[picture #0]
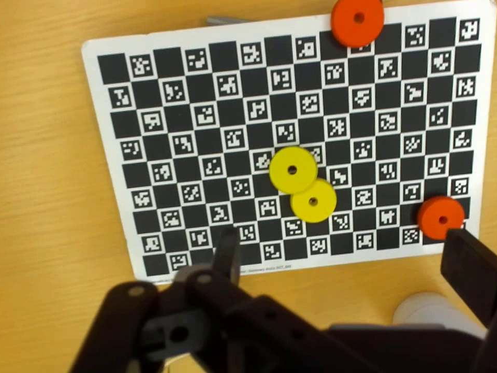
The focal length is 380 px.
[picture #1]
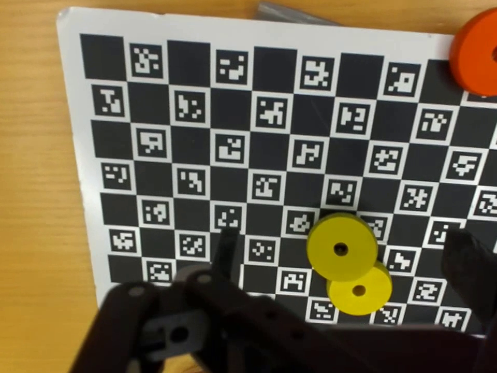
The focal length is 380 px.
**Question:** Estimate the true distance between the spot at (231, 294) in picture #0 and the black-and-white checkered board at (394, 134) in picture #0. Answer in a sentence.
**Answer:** I'd say 23.3 cm.

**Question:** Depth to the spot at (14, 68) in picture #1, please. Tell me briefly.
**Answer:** Somewhere near 20.7 cm.

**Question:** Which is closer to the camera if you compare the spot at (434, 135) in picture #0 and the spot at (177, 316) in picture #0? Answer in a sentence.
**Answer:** That's the spot at (177, 316) in picture #0.

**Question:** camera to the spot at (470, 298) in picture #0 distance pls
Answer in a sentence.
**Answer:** That's 13.3 cm.

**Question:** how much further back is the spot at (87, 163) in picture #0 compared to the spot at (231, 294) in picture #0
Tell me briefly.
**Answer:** Close to 21.2 cm.

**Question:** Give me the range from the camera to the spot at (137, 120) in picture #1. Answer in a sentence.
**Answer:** The depth is 19.4 cm.

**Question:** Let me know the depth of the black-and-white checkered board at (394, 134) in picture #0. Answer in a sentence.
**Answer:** It's about 29.3 cm away.

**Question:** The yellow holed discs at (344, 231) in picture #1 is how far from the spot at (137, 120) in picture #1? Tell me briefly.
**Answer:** 11.9 cm

